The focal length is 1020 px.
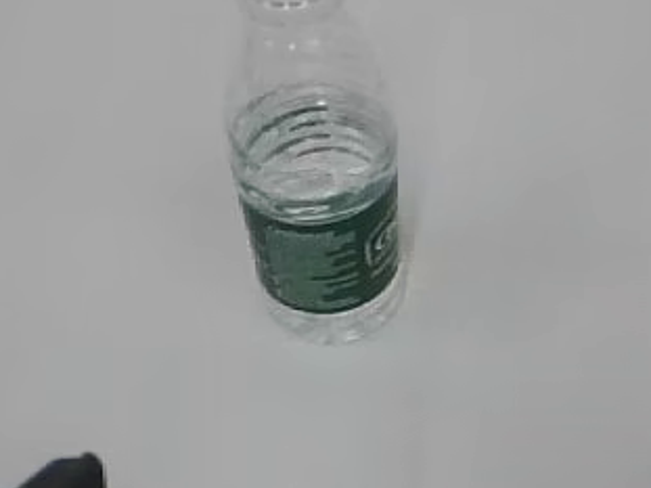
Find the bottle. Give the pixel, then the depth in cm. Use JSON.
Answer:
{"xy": [315, 143], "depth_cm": 34.8}

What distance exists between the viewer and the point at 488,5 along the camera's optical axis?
21.97 inches

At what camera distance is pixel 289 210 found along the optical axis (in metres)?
0.357

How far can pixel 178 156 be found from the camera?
498mm

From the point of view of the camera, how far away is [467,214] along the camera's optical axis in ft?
1.508

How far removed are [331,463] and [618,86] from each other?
0.817ft

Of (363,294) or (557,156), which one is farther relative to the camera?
(557,156)

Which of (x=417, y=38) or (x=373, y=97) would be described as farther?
(x=417, y=38)

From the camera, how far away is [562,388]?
39.4cm

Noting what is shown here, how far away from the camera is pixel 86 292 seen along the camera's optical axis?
0.447 meters

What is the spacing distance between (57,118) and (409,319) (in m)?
0.215

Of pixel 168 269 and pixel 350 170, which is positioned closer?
pixel 350 170

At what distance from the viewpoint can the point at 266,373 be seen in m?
0.412

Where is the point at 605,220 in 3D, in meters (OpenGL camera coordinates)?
(0.124, 0.010, -0.449)

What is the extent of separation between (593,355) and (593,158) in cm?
11.3

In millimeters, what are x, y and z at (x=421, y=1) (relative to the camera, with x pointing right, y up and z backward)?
(53, 133, -564)

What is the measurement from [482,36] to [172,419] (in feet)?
0.876

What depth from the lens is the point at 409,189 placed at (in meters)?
0.472
